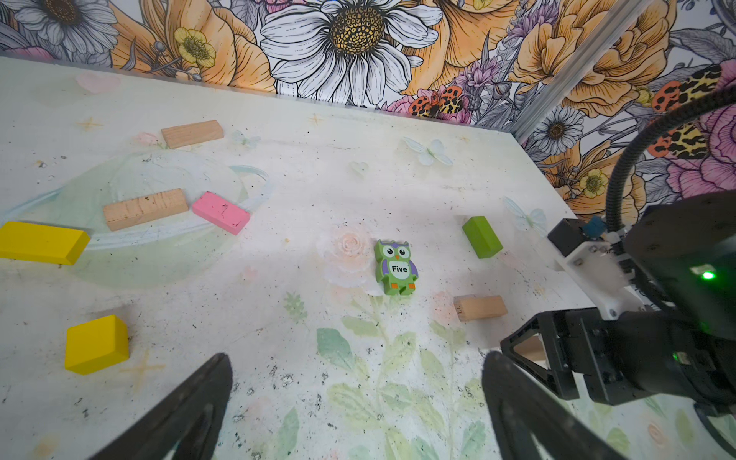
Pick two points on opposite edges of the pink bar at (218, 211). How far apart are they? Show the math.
Actual span ≈ 6.4 cm
Edge pixels: (197, 200), (245, 225)
Span in pixels = √((245 − 197)² + (225 − 200)²) = 54 px
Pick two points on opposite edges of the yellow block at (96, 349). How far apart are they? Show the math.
Actual span ≈ 3.9 cm
Edge pixels: (88, 322), (103, 369)
Span in pixels = √((103 − 88)² + (369 − 322)²) = 49 px
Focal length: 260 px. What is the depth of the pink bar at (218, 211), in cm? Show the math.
Distance = focal length × actual span ÷ span in pixels = 260 × 6.4 ÷ 54 = 30.8 cm
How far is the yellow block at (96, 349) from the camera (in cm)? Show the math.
Distance = focal length × actual span ÷ span in pixels = 260 × 3.9 ÷ 49 = 20.7 cm
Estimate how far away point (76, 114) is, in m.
0.353
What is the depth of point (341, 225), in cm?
38.2
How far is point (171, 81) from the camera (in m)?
0.460
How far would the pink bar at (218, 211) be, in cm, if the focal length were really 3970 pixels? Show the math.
Distance = focal length × actual span ÷ span in pixels = 3970 × 6.4 ÷ 54 = 470.5 cm
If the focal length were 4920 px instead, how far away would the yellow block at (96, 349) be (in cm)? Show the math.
Distance = focal length × actual span ÷ span in pixels = 4920 × 3.9 ÷ 49 = 391.6 cm
